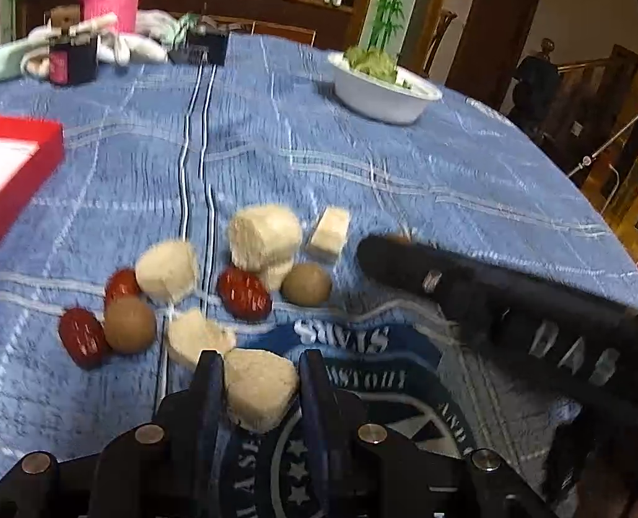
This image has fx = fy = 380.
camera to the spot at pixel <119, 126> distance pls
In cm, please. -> In camera coordinates, the spot at pixel <119, 126> has a depth of 26 centimeters.
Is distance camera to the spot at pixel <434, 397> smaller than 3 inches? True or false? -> false
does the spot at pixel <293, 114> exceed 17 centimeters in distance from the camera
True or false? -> true
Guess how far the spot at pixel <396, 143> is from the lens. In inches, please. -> The range from the camera to the spot at pixel <396, 143> is 15 inches.
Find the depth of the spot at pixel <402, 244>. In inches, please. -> From the viewpoint of this photo, the spot at pixel <402, 244> is 5 inches away.
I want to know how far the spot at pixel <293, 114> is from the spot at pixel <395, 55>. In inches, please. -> A straight line from the spot at pixel <293, 114> to the spot at pixel <395, 55> would be 46 inches long.
